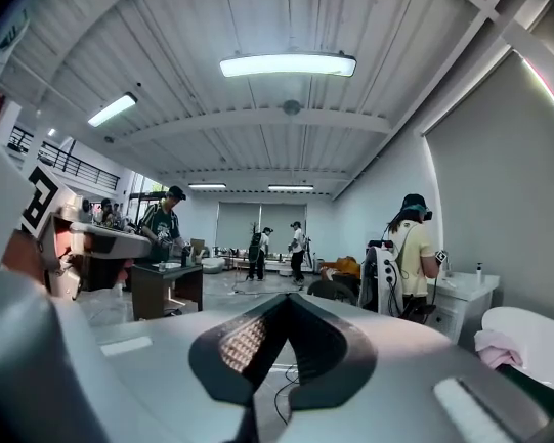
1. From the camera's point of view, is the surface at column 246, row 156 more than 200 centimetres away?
Yep.
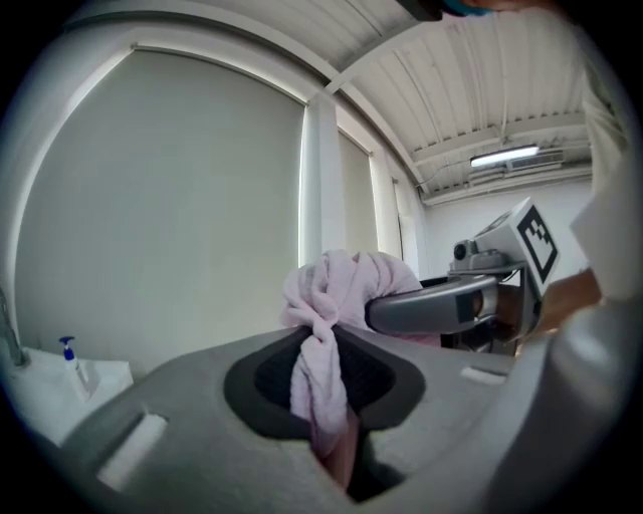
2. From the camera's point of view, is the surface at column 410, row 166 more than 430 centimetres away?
Nope.
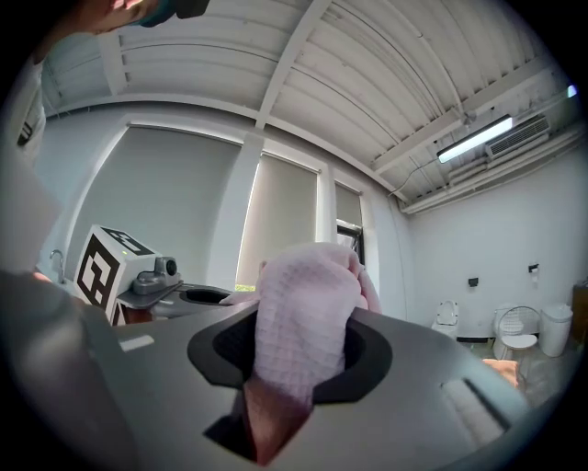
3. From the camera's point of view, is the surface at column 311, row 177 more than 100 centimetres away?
Yep.
